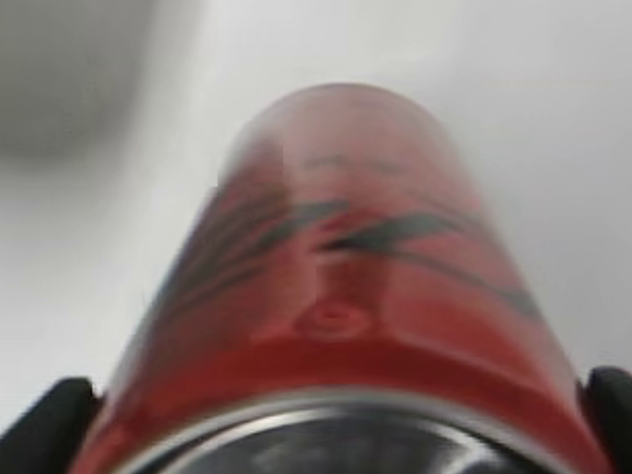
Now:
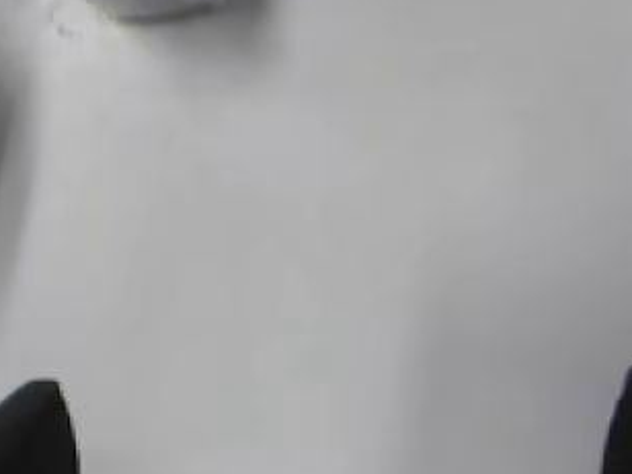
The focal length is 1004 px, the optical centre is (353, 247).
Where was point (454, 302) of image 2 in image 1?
out of view
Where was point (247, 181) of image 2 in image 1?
[430, 17]
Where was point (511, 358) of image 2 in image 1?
out of view
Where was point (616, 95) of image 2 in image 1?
out of view
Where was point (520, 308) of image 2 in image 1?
out of view
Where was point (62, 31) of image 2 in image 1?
out of view
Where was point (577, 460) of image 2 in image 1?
out of view
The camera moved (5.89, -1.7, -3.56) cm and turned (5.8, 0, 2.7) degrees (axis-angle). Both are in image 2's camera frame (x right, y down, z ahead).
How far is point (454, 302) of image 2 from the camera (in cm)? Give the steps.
In image 1: out of view, so can't triangulate
Estimated depth ≈ 35.7 cm
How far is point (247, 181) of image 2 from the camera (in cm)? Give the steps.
In image 1: (430, 17)
Lens distortion: small
Without the rotation = (430, 17) rotated by (-5.8, 0, -2.7) degrees = (420, 119)
Shift in x = 420 - 247 = 173 px
Pixels from centre = 420 - 353 = 67 px
Depth = (focal length · move right - pixels from centre · move ahead) / shift = (1004 · 5.89 - 67 · (-3.56)) / 173 = (5913.56 - (-238.52)) / 173 = 6152.08 / 173 = 35.6 cm
